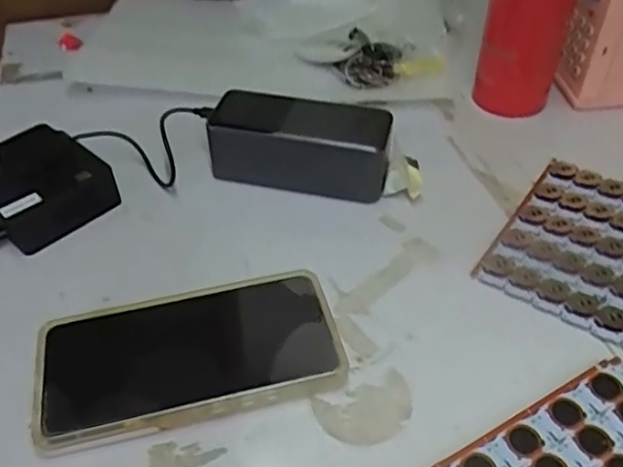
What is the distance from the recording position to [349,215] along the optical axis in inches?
18.01

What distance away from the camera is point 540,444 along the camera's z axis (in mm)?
312

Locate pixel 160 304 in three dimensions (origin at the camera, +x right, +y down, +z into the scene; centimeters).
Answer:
(-9.2, 4.3, 37.5)

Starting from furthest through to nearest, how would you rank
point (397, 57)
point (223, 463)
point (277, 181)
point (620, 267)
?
1. point (397, 57)
2. point (277, 181)
3. point (620, 267)
4. point (223, 463)

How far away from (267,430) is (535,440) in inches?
5.45

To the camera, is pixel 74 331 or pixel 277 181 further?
pixel 277 181

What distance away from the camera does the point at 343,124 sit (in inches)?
17.69

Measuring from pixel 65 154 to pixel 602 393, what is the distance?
36.9 cm

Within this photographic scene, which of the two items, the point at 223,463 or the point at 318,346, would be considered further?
the point at 318,346

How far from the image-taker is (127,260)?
46.9 centimetres

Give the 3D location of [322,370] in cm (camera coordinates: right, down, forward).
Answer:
(0.6, 7.5, 33.7)

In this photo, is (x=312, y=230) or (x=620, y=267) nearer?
(x=620, y=267)

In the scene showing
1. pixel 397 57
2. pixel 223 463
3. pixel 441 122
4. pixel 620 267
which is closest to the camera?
pixel 223 463

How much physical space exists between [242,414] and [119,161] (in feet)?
0.813

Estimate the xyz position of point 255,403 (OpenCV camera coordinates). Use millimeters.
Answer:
(-30, 91, 328)

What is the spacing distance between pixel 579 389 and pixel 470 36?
1.386 ft

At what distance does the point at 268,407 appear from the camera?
0.330 m

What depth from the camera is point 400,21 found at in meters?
0.668

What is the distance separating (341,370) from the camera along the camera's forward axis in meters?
0.341

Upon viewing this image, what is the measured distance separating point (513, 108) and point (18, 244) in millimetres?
412

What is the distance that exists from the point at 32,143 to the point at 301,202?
0.199 metres

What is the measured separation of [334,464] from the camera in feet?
1.027

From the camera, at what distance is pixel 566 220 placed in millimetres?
437
